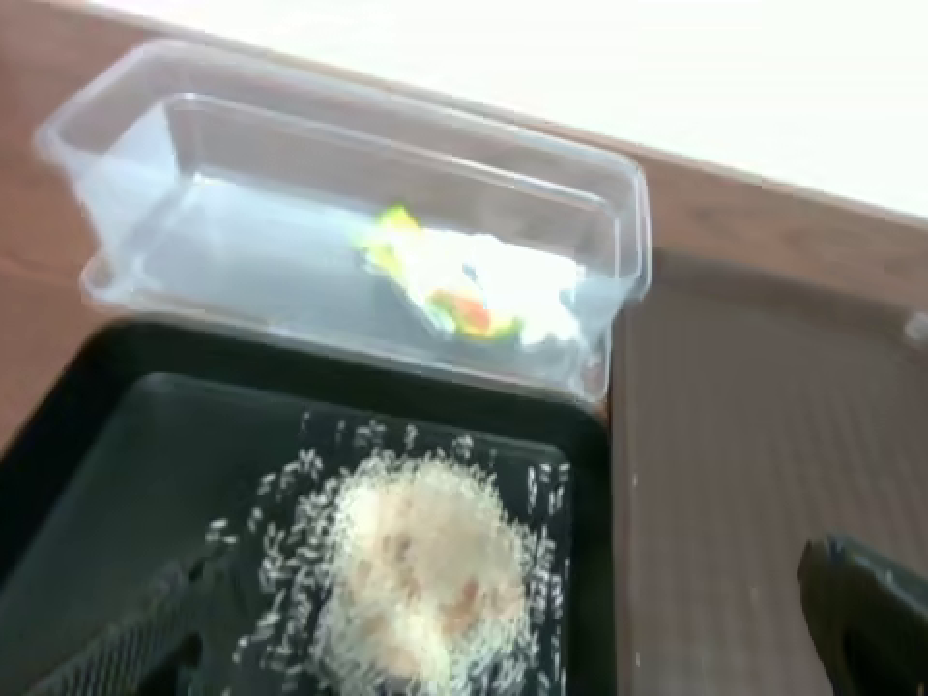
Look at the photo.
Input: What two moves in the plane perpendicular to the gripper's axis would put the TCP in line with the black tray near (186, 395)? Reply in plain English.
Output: Shift 18.2 centimetres left and 10.2 centimetres down.
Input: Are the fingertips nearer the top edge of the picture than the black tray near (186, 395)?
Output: No.
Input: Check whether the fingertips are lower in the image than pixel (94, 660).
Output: No.
